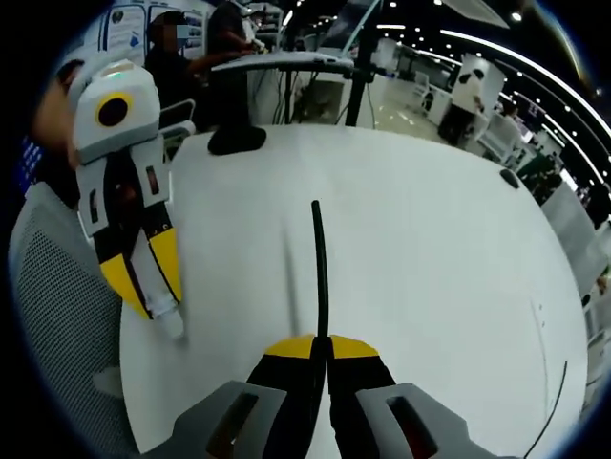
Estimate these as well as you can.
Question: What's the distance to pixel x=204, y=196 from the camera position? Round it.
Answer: ~23 centimetres

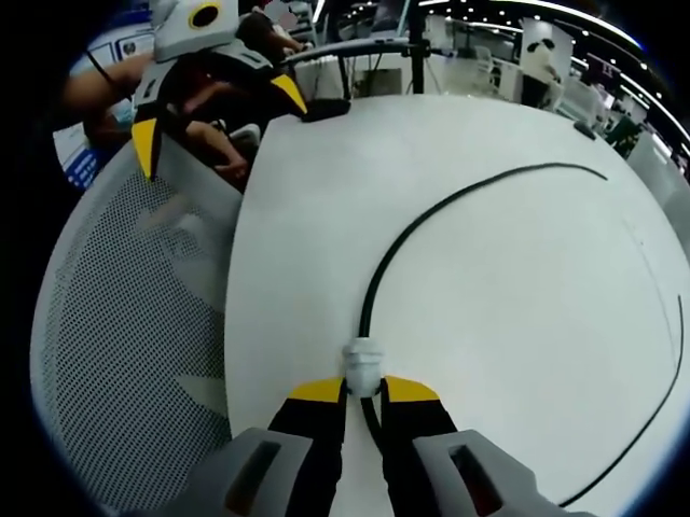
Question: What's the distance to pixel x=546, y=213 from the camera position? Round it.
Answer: ~19 centimetres

